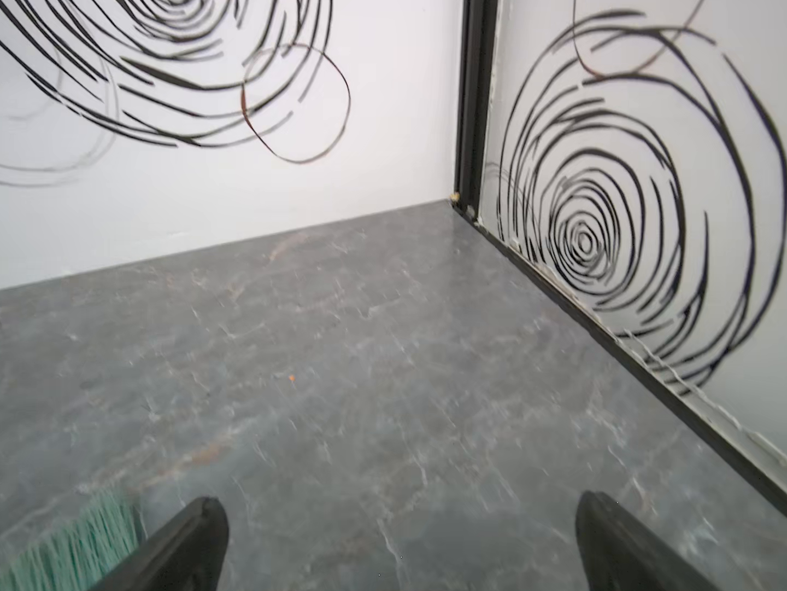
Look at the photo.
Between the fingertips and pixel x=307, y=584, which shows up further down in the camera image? Pixel x=307, y=584
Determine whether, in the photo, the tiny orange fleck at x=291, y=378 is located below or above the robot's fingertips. Above
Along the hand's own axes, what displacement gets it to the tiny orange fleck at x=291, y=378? 7.6 centimeters left, 8.1 centimeters down, 15.8 centimeters forward
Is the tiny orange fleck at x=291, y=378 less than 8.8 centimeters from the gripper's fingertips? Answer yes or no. No
